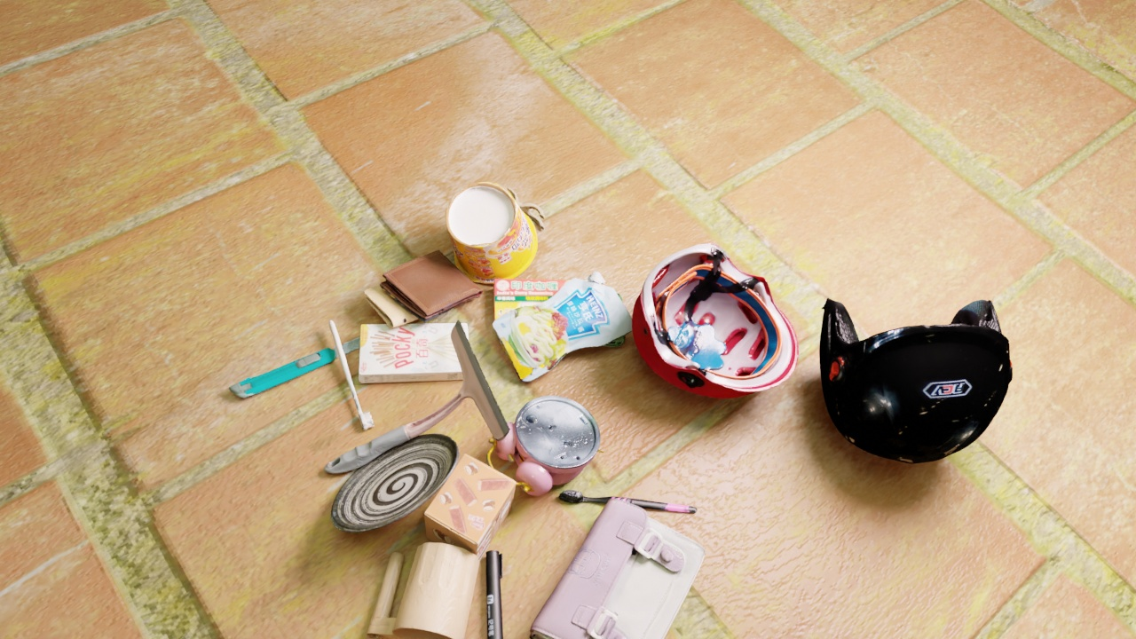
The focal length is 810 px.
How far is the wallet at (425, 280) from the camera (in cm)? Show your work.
Endpoints: (381, 285), (481, 292)
Real span ≈ 15.0 cm
Apparent span = √((481 - 381)² + (292 - 285)²) = 100 px
Depth = focal length · real span / apparent span = 810 · 15.0 / 100 = 121.5 cm
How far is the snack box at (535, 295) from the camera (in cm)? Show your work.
Endpoints: (493, 307), (568, 281)
Real span ≈ 12.2 cm
Apparent span = √((568 - 493)² + (307 - 281)²) = 79 px
Depth = focal length · real span / apparent span = 810 · 12.2 / 79 = 125.1 cm
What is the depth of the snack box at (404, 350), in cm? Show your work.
Endpoints: (359, 354), (456, 352)
Real span ≈ 14.1 cm
Apparent span = √((456 - 359)² + (354 - 352)²) = 97 px
Depth = focal length · real span / apparent span = 810 · 14.1 / 97 = 117.7 cm
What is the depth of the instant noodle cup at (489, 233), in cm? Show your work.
Endpoints: (490, 182), (490, 284)
Real span ≈ 15.6 cm
Apparent span = 284 - 182 = 102 px
Depth = focal length · real span / apparent span = 810 · 15.6 / 102 = 123.9 cm
